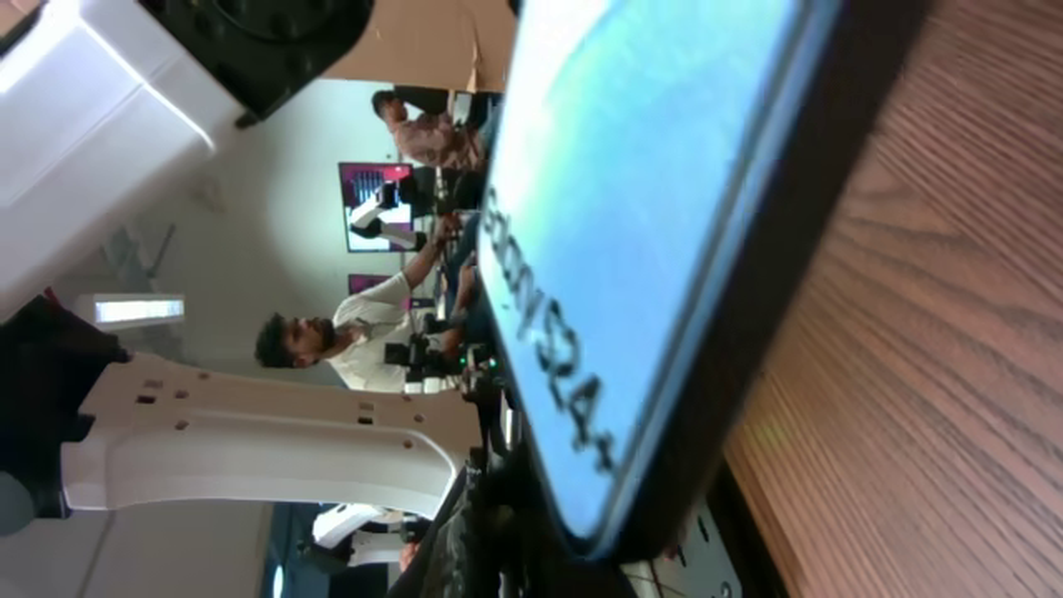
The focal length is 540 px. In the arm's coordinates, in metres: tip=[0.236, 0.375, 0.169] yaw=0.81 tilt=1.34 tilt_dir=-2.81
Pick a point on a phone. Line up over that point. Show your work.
Phone: at (666, 216)
Where the gripper would land: right of the picture
Gap right in the picture ≈ 0.054 m, ignoring height (the point only appears left of the landing spot because of the viewpoint)
Gap up in the picture ≈ 0.040 m
Picture right, in the arm's axes = (cos(yaw), sin(yaw)) = (cos(0.81), sin(0.81)) = (0.689, 0.724)
Picture up, in the arm's axes = (-sin(yaw), cos(yaw)) = (-0.724, 0.689)
Move = gap right × picture right + gap up × picture up = 0.054 × (0.689, 0.724) + 0.040 × (-0.724, 0.689) = (0.008, 0.067) m
New position = tip + move = (0.236, 0.375) + (0.008, 0.067) = (0.244, 0.442) m
Distance to move = √(0.008² + 0.067²) = 0.067 m
Lined up already (within 0.02 m)? 0.067 ≥ 0.02, so no
